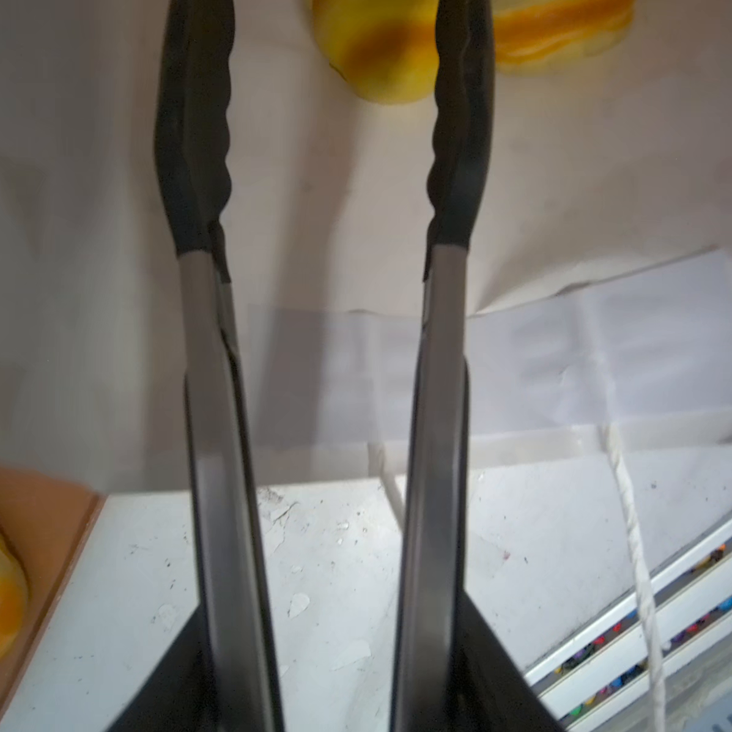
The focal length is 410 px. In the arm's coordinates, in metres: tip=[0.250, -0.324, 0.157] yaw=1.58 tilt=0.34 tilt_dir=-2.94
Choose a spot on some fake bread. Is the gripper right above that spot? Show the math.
Fake bread: at (375, 49)
Going straight down, the gripper lands at: (349, 423)
Offset right in the picture ≈ 0.012 m
Offset up in the picture ≈ 0.164 m
Picture right, in the arm's axes = (cos(yaw), sin(yaw)) = (cos(1.58), sin(1.58)) = (-0.009, 1.000)
Picture up, in the arm's axes = (-sin(yaw), cos(yaw)) = (-1.000, -0.009)
Move = offset right · picture right + offset up · picture up = 0.012 · (-0.009, 1.000) + 0.164 · (-1.000, -0.009) = (-0.164, 0.011) m
New position = tip + move = (0.250, -0.324) + (-0.164, 0.011) = (0.086, -0.313) m
Length of the move = √((-0.164)² + 0.011²) = 0.164 m
Lined up (within 0.02 m)? 0.164 ≥ 0.02, so no
